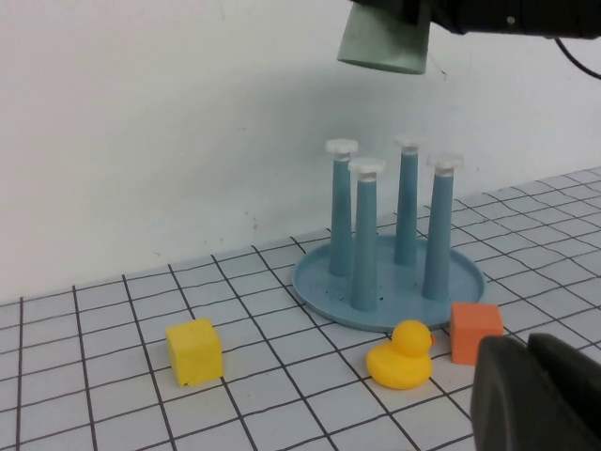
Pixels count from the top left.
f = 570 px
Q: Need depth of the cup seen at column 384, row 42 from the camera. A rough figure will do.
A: It's 39 cm away.
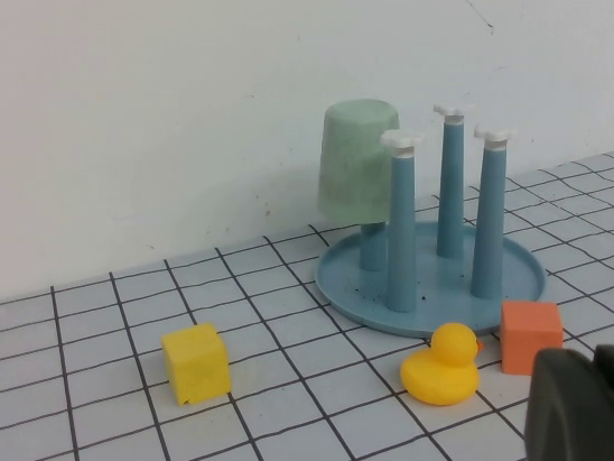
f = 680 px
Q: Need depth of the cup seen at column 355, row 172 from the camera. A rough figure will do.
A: It's 54 cm away.
